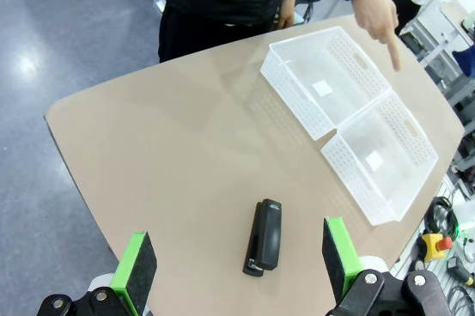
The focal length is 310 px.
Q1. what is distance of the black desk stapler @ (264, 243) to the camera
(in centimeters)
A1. It's about 42.7 centimeters away.

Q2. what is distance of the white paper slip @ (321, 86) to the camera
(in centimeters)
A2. It's about 69.7 centimeters away.

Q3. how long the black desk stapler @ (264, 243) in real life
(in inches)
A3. Estimated 4.7 inches.

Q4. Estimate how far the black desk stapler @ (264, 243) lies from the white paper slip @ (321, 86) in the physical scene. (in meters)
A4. It comes to 0.434 meters.

